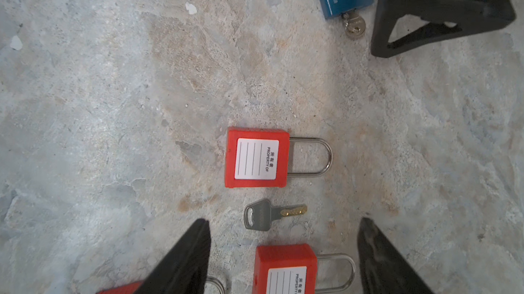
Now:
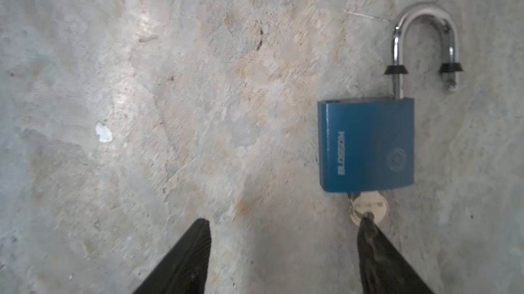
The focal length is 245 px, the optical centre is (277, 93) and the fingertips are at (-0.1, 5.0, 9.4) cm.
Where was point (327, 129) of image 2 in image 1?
out of view
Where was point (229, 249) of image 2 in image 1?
[279, 71]
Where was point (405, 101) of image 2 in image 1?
out of view
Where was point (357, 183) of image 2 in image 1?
[346, 5]
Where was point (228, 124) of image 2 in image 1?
out of view
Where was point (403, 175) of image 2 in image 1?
out of view
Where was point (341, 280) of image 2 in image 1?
[346, 80]
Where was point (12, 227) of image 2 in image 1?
[144, 78]
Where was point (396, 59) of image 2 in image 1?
out of view
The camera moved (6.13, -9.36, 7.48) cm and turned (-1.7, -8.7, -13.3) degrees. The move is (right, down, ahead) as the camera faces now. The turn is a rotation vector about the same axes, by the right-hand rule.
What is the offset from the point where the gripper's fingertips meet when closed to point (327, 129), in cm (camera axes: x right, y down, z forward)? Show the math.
Match in image 1: out of view, so can't triangulate
Estimated depth ≈ 11.0 cm
Right of the camera = (x - centre x) · depth / focal length = (327 - 277) · 11.0 / 245 = 2.2 cm
Down from the camera = (y - centre y) · depth / focal length = (129 - 93) · 11.0 / 245 = 1.6 cm
From the fingertips = (right, down, depth) - fingertips = (2.2, 1.6, 11.0) - (-0.1, 5.0, 9.4) = (2.3, -3.4, 1.6) cm
Between the fingers? no
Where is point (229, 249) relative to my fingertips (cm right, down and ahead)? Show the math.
Match in image 1: (279, 71)
Lens distortion: small
Corrected for the turn = (279, 71) rotated by (1.7, 8.7, 13.3) degrees = (322, 69)
Parallax in y = 69 - 249 = -180 px
Pixels from centre = 69 - 93 = -24 px
Depth = (focal length · move down - pixels from centre · move ahead) / parallax = (245 · (-9.36) - (-24) · 7.48) / (-180) = (-2293.2 - (-179.52)) / (-180) = -2113.68 / (-180) = 11.7 cm
Right of the camera ≈ -2.3 cm
Down from the camera ≈ 6.9 cm
From the fingertips = (right, down, depth) - fingertips = (-2.3, 6.9, 11.7) - (-0.1, 5.0, 9.4) = (-2.2, 1.9, 2.3) cm
Between the fingers? no
